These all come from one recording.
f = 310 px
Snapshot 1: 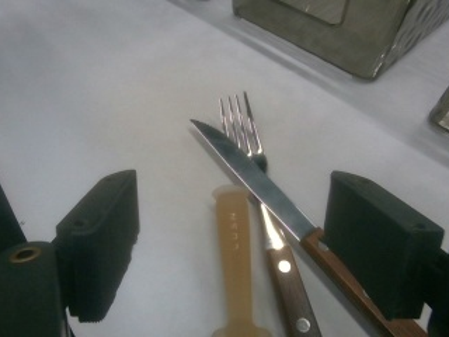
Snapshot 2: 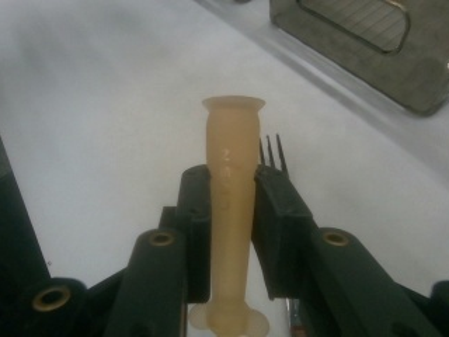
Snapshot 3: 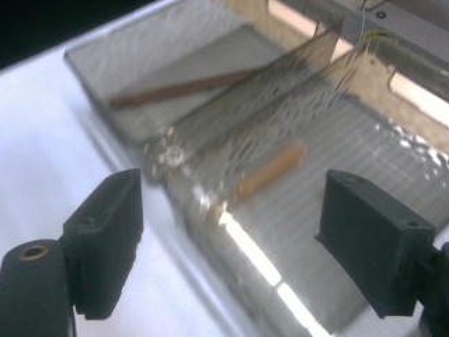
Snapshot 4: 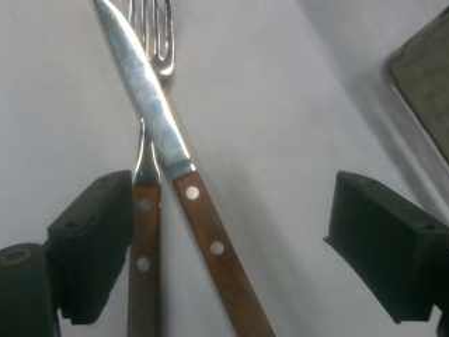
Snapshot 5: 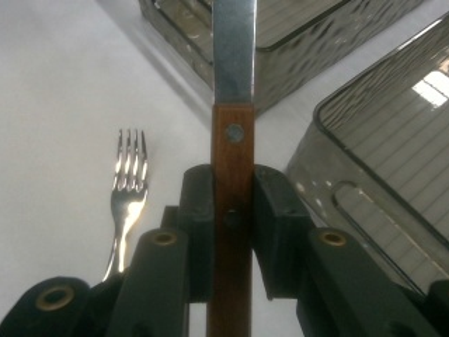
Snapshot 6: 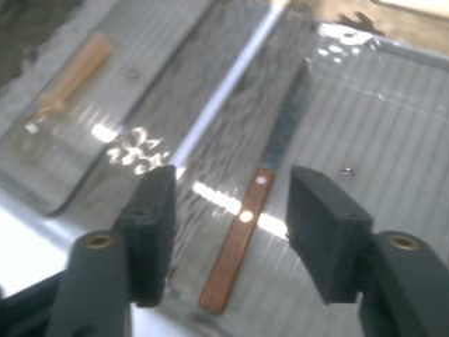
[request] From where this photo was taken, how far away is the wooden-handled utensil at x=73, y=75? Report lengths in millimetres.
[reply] 256 mm.
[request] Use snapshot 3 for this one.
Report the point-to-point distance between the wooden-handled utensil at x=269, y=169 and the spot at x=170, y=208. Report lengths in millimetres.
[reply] 103 mm.
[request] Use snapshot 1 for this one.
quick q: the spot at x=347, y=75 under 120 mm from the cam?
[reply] No.
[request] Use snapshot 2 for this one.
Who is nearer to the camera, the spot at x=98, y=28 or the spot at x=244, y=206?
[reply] The spot at x=244, y=206.
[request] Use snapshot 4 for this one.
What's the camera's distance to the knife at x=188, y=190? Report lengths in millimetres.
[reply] 142 mm.
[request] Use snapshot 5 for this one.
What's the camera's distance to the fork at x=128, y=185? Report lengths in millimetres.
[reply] 211 mm.
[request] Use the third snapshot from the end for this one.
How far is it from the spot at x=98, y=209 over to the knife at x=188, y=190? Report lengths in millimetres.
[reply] 70 mm.
